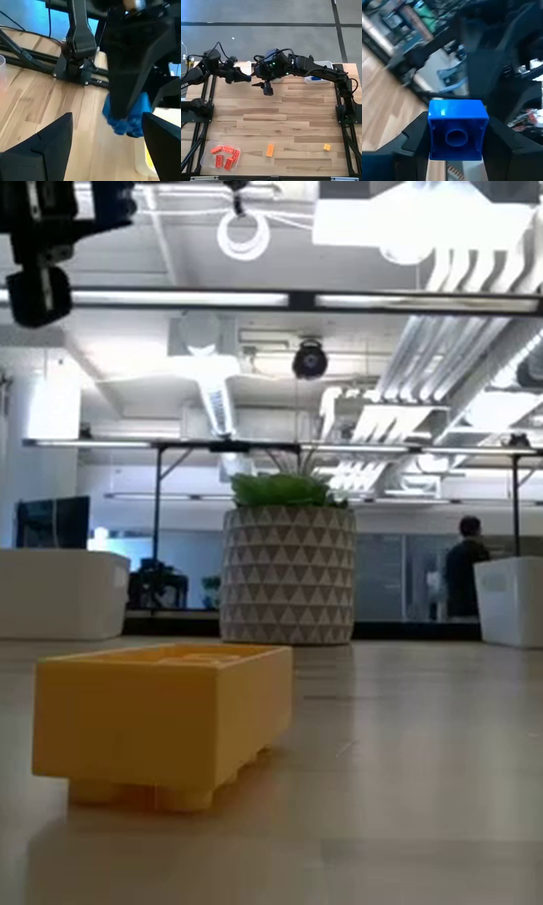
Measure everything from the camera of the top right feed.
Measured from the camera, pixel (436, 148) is 9.6 centimeters away.
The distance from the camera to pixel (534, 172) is 5.0 centimeters.
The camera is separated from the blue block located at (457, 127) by 9.0 centimeters.
